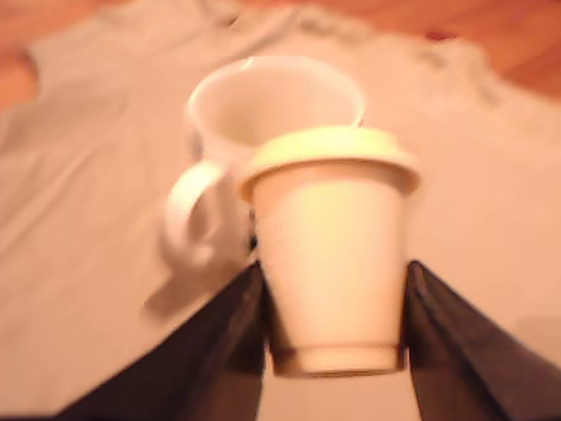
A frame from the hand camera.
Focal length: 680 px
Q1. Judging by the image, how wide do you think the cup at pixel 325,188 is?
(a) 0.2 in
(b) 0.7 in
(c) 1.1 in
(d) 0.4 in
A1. c

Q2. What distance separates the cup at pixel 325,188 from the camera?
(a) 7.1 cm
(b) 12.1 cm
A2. b

